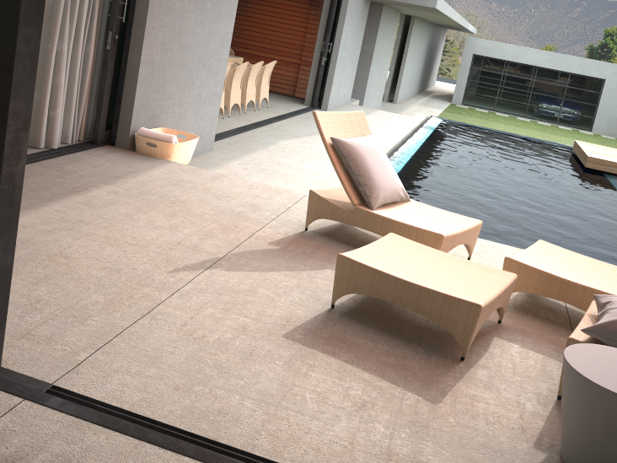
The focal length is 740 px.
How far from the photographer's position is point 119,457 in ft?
7.83

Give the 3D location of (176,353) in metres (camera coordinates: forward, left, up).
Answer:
(3.14, 0.55, -0.50)

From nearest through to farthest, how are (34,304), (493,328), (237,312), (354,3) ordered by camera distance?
(34,304), (237,312), (493,328), (354,3)

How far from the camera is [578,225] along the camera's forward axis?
8.65 metres

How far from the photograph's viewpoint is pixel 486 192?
31.1ft

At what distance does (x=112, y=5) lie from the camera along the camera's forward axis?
6.07 meters

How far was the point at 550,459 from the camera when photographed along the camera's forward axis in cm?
295

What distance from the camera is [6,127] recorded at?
7.18ft

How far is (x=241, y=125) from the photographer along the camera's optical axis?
35.0 feet

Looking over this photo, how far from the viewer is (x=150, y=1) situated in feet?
20.3

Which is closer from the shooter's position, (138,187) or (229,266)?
(229,266)

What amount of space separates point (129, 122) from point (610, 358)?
4678 millimetres

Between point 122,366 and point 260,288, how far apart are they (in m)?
1.18

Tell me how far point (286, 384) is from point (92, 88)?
4192 mm

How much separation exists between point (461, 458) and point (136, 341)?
1.37m

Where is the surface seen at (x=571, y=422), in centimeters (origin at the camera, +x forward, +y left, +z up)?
(287, -97, -70)

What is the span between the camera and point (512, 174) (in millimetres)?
11324

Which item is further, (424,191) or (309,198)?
(424,191)

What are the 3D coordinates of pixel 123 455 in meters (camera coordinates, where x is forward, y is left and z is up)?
(2.40, 0.58, -0.70)

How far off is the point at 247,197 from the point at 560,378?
296 centimetres

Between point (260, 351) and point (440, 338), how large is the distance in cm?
103

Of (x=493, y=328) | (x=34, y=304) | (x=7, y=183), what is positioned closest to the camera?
(x=7, y=183)
